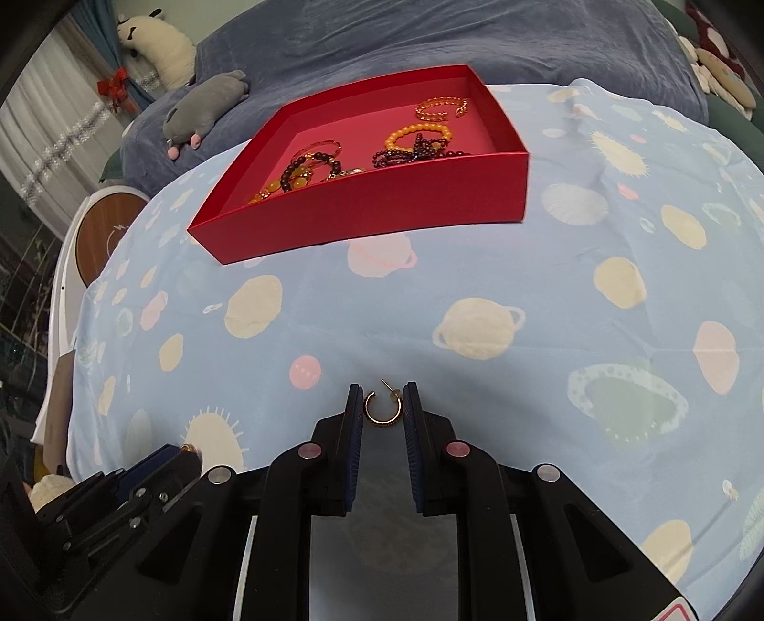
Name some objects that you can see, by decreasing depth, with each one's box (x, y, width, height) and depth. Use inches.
- gray plush toy: [163, 70, 86, 90]; 28.9 in
- dark bead bracelet: [280, 152, 62, 40]; 9.6 in
- dark bead bracelet: [372, 133, 98, 35]; 8.3 in
- red box: [188, 65, 341, 199]; 5.7 in

